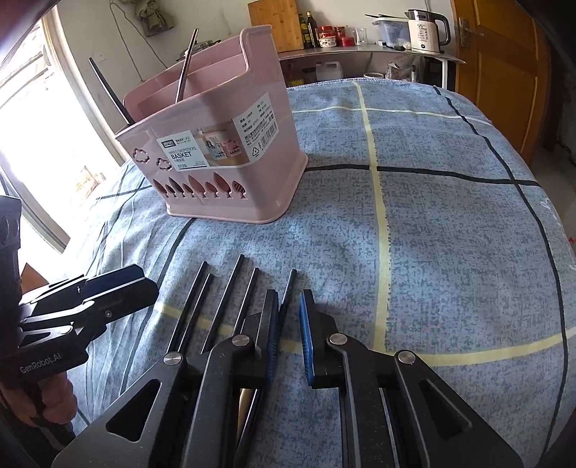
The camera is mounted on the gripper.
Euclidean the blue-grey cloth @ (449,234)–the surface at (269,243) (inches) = 5.1
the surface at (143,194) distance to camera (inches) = 10.3
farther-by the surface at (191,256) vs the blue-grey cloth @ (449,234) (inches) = 1.9
